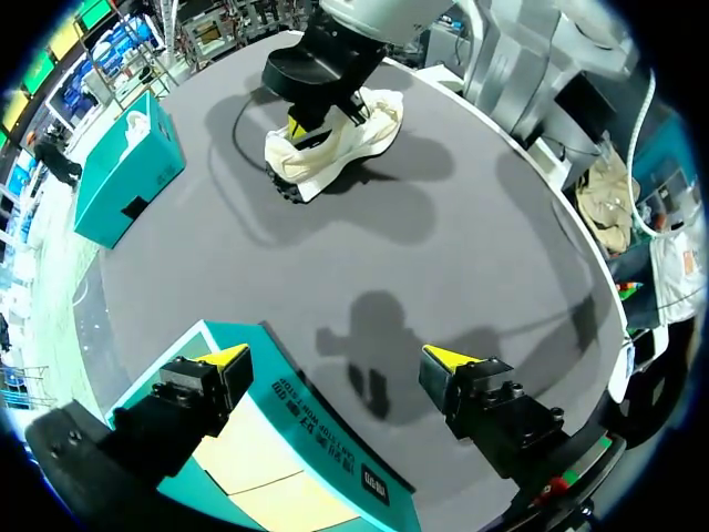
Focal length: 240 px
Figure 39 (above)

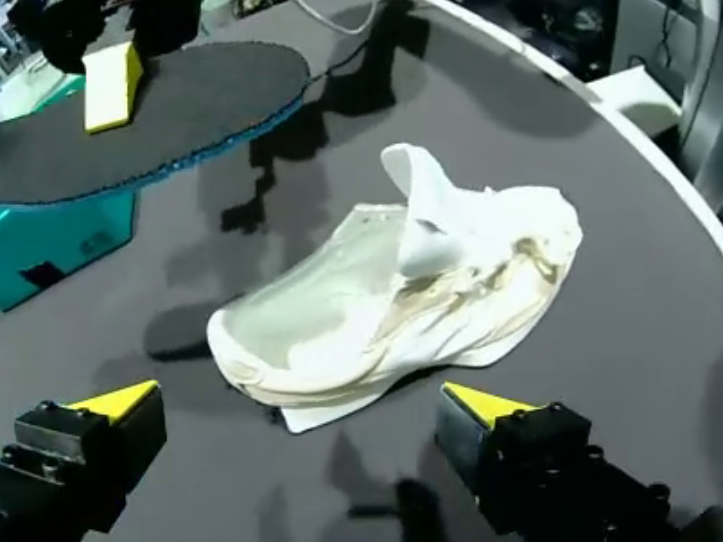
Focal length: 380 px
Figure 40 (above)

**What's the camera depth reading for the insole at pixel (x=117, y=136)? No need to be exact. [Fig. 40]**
around 120 mm

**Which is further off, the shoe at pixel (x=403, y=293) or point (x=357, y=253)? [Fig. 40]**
point (x=357, y=253)

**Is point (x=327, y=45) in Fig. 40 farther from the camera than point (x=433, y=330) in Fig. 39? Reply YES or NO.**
YES

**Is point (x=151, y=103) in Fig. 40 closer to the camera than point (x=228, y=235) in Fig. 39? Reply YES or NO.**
YES

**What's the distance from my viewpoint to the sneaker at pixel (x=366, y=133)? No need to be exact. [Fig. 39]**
around 325 mm

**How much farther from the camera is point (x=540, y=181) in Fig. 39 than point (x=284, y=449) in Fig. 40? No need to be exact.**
92 mm

